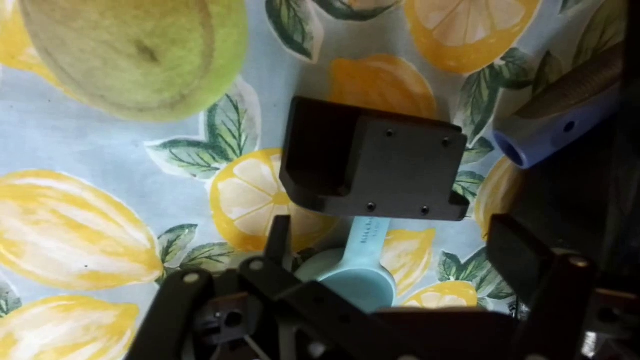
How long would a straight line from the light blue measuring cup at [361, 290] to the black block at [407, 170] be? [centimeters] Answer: About 9.4 cm apart.
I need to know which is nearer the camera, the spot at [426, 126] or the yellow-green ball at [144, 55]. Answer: The yellow-green ball at [144, 55] is closest.
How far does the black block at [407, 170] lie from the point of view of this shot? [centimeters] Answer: Looks like 17.1 cm.
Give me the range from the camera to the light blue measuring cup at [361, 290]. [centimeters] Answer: It's 22.8 cm away.
